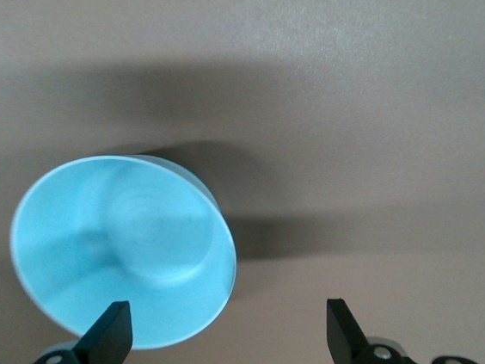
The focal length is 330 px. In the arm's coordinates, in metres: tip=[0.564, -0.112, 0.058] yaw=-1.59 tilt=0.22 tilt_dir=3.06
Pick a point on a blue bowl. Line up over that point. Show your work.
Blue bowl: at (108, 229)
Spot straight below the gripper: (232, 279)
Gap right in the picture: about -0.084 m
Gap up in the picture: about 0.011 m
Picture right, in the arm's axes = (cos(yaw), sin(yaw)) = (cos(-1.59), sin(-1.59)) = (-0.019, -1.000)
Picture up, in the arm's axes = (-sin(yaw), cos(yaw)) = (1.000, -0.019)
Move = gap right * picture right + gap up * picture up = -0.084 * (-0.019, -1.000) + 0.011 * (1.000, -0.019) = (0.013, 0.084) m
Goal = tip + move = (0.564, -0.112) + (0.013, 0.084) = (0.577, -0.028) m
Length of the move = sqrt(0.013^2 + 0.084^2) = 0.085 m
Already lined up (within 0.02 m)? 0.085 >= 0.02, so no
